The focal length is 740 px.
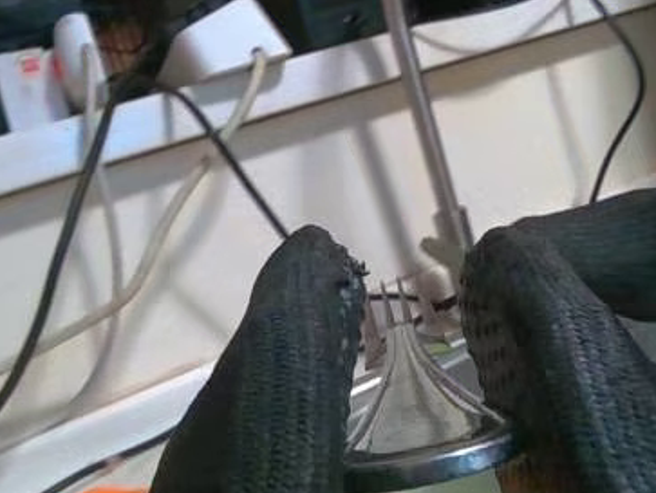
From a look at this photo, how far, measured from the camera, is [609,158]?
65.5cm

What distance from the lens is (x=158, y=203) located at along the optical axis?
54.7cm

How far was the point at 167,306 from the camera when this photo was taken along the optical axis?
551 mm

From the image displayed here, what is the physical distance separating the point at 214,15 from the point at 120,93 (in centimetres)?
8.6

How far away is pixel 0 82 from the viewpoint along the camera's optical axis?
54.1 cm

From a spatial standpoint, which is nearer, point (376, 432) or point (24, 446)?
point (376, 432)

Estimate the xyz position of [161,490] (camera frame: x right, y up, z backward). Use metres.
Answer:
(-0.015, -0.021, -0.065)

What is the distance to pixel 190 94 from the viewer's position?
51.9cm

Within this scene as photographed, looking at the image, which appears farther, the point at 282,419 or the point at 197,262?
the point at 197,262

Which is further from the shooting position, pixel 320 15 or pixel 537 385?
pixel 320 15

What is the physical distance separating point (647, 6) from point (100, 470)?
24.99 inches

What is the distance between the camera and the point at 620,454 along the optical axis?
5.9cm

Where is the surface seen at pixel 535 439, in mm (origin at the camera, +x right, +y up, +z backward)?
(20, -19, -70)

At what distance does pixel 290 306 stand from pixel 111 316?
1.395 ft

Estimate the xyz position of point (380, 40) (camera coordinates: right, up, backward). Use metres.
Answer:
(0.042, 0.165, -0.578)

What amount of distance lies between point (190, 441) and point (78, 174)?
18.67 inches

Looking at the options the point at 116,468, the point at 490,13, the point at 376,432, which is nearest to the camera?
the point at 376,432

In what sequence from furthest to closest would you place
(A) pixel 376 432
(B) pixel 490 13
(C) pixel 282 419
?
(B) pixel 490 13 → (A) pixel 376 432 → (C) pixel 282 419

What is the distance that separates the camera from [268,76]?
541 millimetres

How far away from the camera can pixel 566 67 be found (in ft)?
2.24

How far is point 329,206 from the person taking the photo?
600mm

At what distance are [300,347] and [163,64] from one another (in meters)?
0.50

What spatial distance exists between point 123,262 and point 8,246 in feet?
0.26
